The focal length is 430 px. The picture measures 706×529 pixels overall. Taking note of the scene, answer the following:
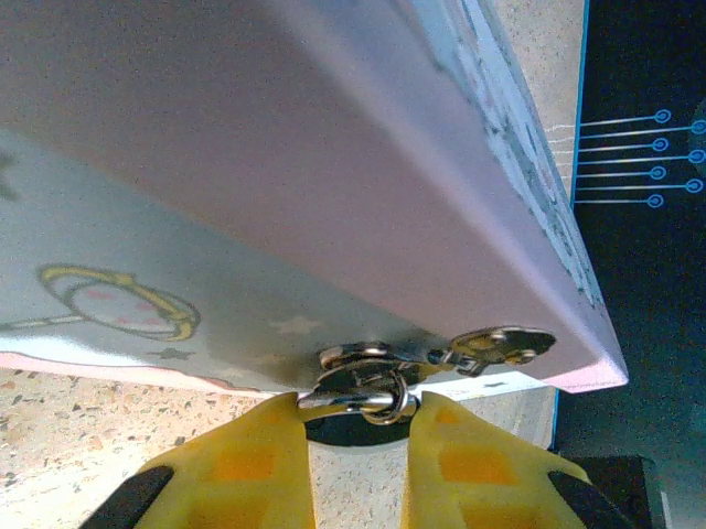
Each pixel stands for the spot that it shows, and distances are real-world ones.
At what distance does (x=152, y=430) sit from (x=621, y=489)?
0.166m

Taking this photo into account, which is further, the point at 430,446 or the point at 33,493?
the point at 33,493

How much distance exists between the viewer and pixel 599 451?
1.960 ft

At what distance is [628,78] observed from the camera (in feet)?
1.916

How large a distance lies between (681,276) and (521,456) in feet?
2.039

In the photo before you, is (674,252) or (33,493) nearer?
(33,493)

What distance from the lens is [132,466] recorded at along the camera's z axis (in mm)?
132

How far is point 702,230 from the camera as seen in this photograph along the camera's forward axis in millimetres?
532

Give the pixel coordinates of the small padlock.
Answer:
(357, 430)

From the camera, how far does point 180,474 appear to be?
0.061 metres

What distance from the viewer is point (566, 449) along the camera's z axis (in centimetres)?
62.3

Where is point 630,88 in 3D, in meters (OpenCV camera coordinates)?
(0.380, -0.240, 0.582)

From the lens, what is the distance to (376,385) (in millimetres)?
80

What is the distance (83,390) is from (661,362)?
2.149 feet

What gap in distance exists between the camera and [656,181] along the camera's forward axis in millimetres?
562

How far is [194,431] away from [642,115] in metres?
0.667

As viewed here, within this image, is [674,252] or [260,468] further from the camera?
[674,252]

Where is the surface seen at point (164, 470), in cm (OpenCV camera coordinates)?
(-2.7, 3.0, 6.2)
